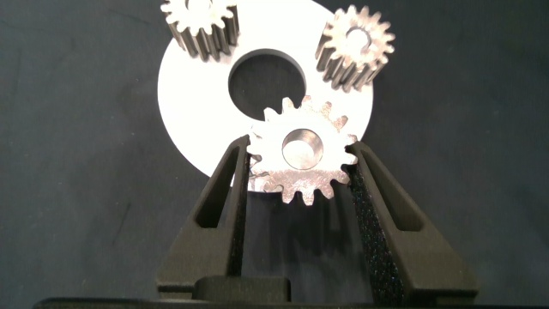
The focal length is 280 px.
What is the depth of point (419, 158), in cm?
18.8
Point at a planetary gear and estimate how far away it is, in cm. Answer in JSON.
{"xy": [298, 142], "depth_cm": 11.5}
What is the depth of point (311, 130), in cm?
10.7
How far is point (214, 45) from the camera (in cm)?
16.8
